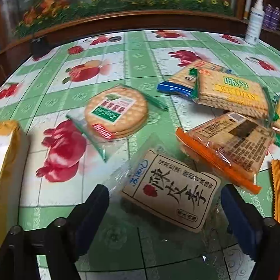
Before I pick it up, is the brown plum-snack packet near (170, 192) wider than 2 cm?
yes
How long is the brown plum-snack packet near (170, 192)? Answer in cm. Number only.
5.7
Which is farther from the spot the photo was taken from, the yellow-label pack near (232, 93) or the brown plum-snack packet near (170, 192)?
yellow-label pack
The yellow-label pack near (232, 93) to the brown plum-snack packet near (170, 192), how far? Answer in cm. Number only.
12.2
